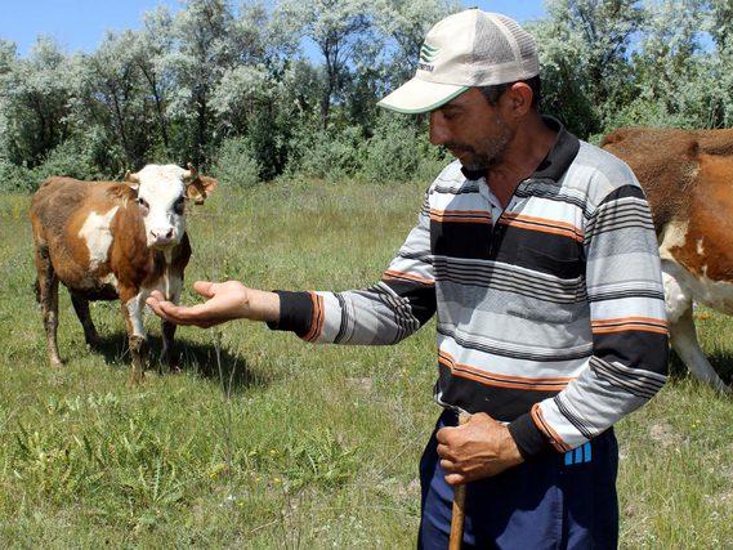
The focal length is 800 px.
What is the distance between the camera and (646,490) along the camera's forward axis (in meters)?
4.18

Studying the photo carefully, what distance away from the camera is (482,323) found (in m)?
2.10

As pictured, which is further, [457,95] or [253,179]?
[253,179]

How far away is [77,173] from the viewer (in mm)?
37379

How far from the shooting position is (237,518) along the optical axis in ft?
13.5

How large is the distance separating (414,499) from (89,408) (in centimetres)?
258

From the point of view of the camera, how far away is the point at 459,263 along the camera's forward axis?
216 cm

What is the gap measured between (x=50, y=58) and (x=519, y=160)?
42094 millimetres

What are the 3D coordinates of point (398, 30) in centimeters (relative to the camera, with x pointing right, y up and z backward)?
(160, 1215, -3990)

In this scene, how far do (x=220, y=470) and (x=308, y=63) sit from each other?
36875 mm

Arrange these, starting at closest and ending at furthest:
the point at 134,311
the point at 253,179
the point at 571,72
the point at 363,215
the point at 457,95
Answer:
1. the point at 457,95
2. the point at 134,311
3. the point at 363,215
4. the point at 253,179
5. the point at 571,72

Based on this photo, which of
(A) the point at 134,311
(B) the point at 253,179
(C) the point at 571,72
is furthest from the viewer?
(C) the point at 571,72

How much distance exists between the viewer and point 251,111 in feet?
126

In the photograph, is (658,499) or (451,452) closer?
(451,452)

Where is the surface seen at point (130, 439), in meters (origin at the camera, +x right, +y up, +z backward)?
(-1.41, -0.98, -4.80)

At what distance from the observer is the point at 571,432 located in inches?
73.8

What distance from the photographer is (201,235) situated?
12.6 metres

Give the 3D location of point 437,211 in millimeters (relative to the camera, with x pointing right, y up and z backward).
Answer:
(196, 175, -2225)

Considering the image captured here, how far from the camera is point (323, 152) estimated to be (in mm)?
34858

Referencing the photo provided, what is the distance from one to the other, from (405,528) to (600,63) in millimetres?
36346

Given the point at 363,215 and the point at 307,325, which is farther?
the point at 363,215

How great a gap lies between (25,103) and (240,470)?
131ft

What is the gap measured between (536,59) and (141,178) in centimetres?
533
